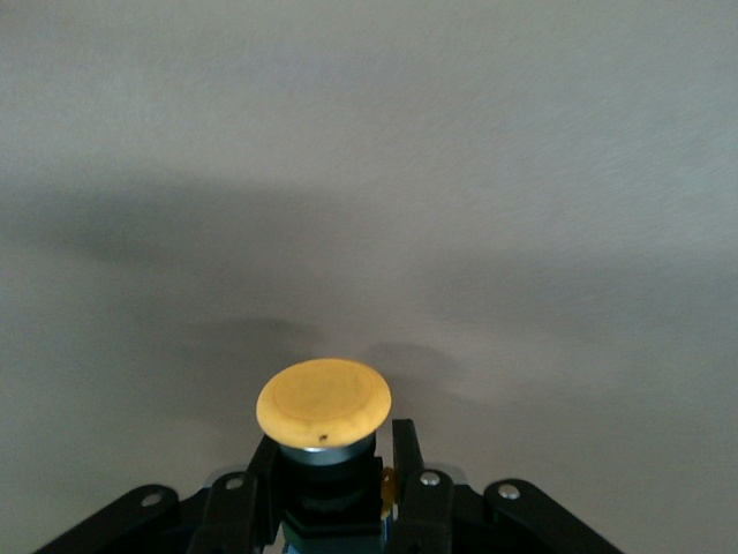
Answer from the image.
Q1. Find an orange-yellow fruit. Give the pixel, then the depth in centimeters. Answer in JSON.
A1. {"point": null, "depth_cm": null}

Q2. Locate a button with one point. Answer in JSON.
A2. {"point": [324, 406]}

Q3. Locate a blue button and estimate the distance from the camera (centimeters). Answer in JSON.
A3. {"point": null, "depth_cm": null}

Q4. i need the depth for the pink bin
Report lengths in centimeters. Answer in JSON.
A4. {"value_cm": null}

